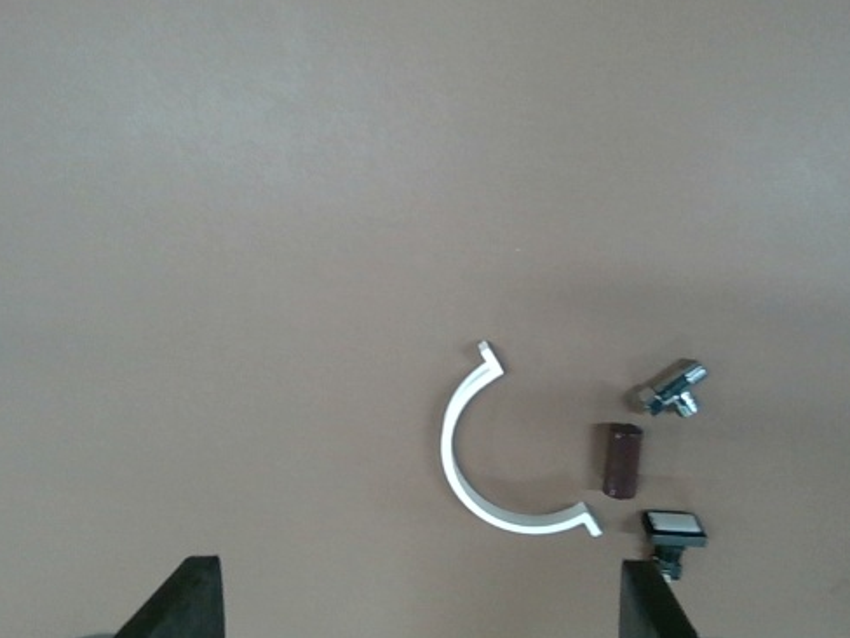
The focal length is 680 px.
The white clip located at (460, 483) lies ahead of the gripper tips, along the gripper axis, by 0.419 metres.
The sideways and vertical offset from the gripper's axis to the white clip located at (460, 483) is 0.007 metres to the right and 0.099 metres down.
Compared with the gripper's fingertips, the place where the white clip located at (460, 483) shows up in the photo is higher.
